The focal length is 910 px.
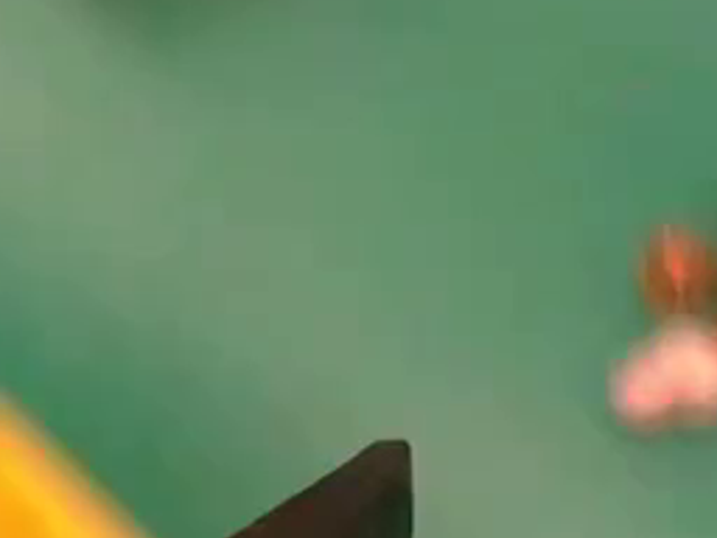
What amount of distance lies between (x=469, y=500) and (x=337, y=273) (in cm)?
8.4

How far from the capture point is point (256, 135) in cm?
32.9

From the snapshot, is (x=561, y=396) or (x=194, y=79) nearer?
(x=561, y=396)

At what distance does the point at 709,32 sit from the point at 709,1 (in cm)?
1.4

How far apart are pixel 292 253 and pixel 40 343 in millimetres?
83

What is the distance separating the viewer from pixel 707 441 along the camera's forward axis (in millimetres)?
256

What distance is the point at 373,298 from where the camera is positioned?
0.955 ft

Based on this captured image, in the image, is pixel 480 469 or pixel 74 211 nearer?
pixel 480 469

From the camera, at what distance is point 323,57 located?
1.118 feet

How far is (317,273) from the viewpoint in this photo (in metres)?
0.30

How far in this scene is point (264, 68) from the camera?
0.34 meters

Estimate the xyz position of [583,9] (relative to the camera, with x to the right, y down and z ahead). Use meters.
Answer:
(0.084, -0.096, 0.333)

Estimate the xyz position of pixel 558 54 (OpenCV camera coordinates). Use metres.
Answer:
(0.072, -0.077, 0.325)

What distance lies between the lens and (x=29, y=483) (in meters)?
0.24

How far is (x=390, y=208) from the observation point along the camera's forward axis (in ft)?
1.00

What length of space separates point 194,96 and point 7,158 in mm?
68

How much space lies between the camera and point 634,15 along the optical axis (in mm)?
328

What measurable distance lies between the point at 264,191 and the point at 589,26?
0.13 metres

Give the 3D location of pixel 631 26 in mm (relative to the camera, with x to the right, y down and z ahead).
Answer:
(100, -88, 326)

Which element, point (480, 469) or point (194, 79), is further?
point (194, 79)

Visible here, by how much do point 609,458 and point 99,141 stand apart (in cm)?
20.6
